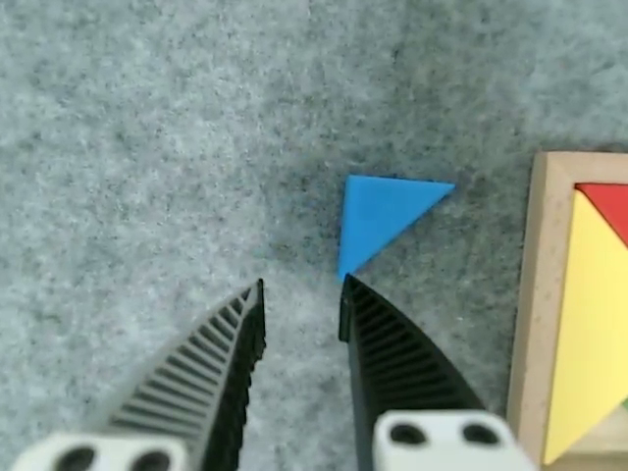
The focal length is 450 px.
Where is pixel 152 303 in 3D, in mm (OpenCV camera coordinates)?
(-46, 22, 136)

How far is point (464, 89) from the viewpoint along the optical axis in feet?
0.439

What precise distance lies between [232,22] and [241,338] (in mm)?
87

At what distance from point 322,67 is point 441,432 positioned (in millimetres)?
100

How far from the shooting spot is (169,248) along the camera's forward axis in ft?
0.440

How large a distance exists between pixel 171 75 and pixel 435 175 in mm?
83

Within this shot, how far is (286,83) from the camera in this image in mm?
130

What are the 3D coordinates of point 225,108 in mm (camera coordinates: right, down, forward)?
(-23, -35, 129)

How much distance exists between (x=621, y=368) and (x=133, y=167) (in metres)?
0.162

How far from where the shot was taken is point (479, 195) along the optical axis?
0.456ft

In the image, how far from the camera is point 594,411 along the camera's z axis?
14.3 cm

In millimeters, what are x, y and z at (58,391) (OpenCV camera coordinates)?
(-77, 50, 140)

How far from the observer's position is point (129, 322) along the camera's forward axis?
0.137 meters

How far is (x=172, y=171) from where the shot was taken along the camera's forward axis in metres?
0.131

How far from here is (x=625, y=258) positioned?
0.444 feet

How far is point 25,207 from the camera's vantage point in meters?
0.130

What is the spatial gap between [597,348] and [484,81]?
9.0cm

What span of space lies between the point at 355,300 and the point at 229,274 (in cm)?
4.2
